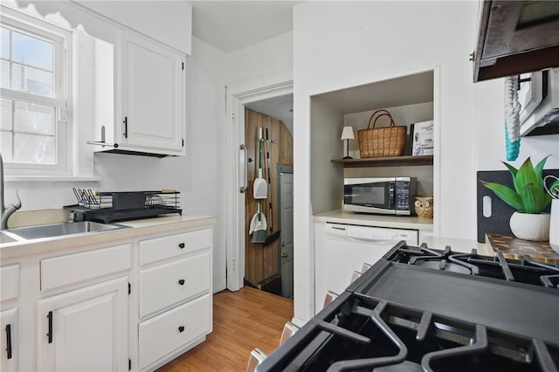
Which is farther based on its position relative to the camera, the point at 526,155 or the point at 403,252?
the point at 526,155

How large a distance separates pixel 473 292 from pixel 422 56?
1.62m

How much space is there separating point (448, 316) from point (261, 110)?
3.16 m

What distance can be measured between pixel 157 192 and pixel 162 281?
622mm

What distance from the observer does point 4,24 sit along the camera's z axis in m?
1.59

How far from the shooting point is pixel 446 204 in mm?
1604

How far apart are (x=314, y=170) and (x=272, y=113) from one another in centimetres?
155

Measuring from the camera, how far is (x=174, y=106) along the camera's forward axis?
208 cm

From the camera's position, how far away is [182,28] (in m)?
2.11

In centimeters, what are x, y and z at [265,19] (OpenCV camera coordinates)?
(-12, -144, 237)

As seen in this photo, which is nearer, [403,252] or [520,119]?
[403,252]

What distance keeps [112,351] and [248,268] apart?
71.0 inches

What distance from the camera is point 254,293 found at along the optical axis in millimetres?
2836

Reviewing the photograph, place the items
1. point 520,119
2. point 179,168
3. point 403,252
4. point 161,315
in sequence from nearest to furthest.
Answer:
point 403,252
point 520,119
point 161,315
point 179,168

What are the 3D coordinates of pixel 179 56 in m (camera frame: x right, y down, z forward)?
(-0.78, -1.01, 2.12)

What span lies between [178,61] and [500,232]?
2.33m

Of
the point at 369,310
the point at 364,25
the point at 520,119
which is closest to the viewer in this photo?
the point at 369,310

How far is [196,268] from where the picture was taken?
1.82 metres

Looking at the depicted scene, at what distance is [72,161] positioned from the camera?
6.00ft

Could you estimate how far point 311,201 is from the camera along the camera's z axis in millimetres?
2139

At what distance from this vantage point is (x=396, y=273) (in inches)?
24.7

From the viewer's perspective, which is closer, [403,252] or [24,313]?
[403,252]

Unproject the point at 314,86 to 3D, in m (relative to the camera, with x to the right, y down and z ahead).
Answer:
(0.26, -0.76, 2.10)
